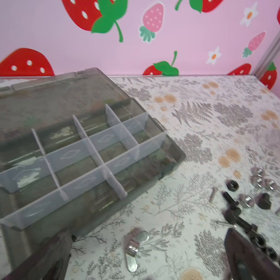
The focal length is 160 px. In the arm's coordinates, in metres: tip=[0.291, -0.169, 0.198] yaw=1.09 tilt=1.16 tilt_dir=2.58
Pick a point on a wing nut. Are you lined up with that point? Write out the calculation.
Wing nut: at (134, 245)
Spot straight below the gripper: (130, 261)
Gap right in the picture ≈ 0.005 m
Gap up in the picture ≈ 0.020 m
Picture right, in the arm's axes = (cos(yaw), sin(yaw)) = (cos(1.09), sin(1.09)) = (0.462, 0.887)
Picture up, in the arm's axes = (-sin(yaw), cos(yaw)) = (-0.887, 0.462)
Move = gap right * picture right + gap up * picture up = 0.005 * (0.462, 0.887) + 0.020 * (-0.887, 0.462) = (-0.015, 0.014) m
Target = tip + move = (0.291, -0.169) + (-0.015, 0.014) = (0.276, -0.155) m
Length of the move = sqrt((-0.015)^2 + 0.014^2) = 0.021 m
Lined up (within 0.02 m)? 0.021 >= 0.02, so no
